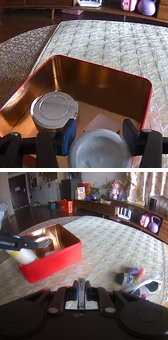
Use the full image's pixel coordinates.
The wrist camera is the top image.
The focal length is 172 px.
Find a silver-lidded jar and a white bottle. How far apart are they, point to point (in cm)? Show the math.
Silver-lidded jar: pixel (54, 110), depth ≈ 24.9 cm
White bottle: pixel (100, 150), depth ≈ 10.1 cm
Difference in the image plane ≈ 6.7 cm
Depth difference = 24.9 − 10.1 = 14.8 cm
Straight-line distance = √(difference in the image plane² + depth difference²) = √(6.7² + 14.8²) = 16.2 cm
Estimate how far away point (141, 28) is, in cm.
54.9
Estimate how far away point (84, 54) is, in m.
0.414
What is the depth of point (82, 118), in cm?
27.4
